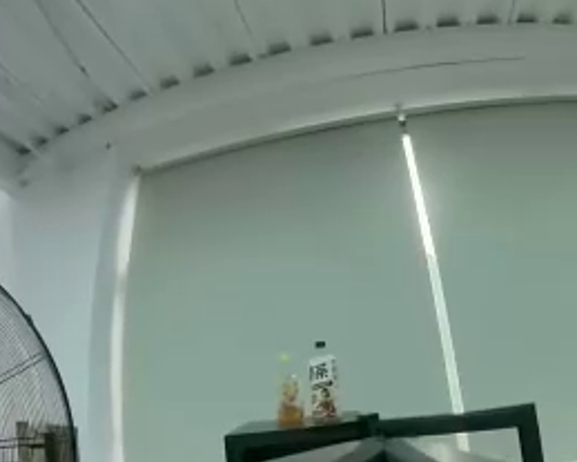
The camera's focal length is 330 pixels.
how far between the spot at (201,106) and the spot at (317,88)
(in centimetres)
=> About 77 cm.
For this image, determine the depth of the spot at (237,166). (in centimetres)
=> About 230 cm.
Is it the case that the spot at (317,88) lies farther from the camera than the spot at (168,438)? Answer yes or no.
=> Yes.
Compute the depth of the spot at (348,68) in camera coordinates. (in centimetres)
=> About 197 cm.
